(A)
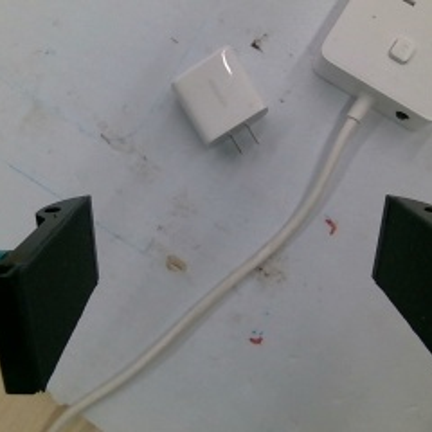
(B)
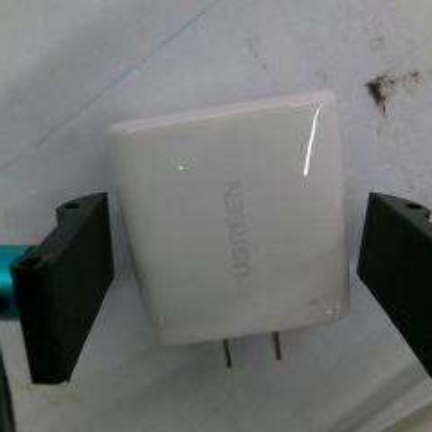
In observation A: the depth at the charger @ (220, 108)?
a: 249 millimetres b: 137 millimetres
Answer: a
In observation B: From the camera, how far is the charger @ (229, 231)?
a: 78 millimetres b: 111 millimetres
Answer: a
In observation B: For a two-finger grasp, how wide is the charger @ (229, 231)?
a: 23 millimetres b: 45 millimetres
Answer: b
